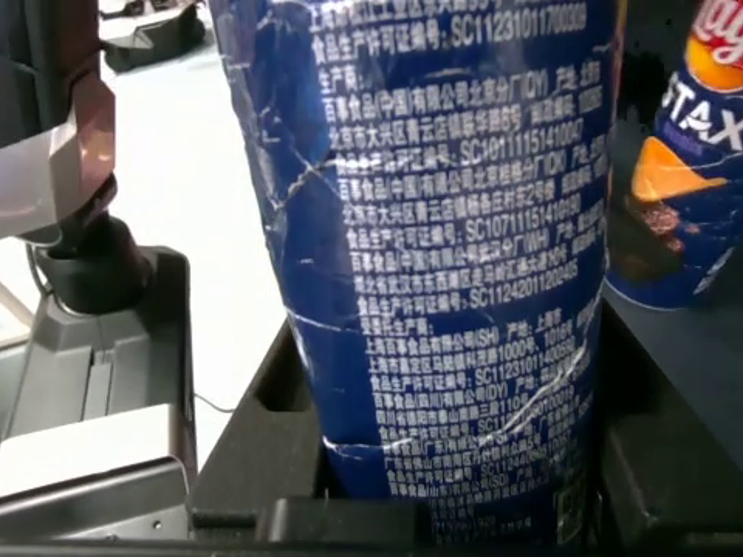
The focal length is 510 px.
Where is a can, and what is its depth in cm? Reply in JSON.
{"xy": [426, 105], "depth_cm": 5.4}
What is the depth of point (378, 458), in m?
0.074
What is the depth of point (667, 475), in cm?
7.3
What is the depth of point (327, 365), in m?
0.071
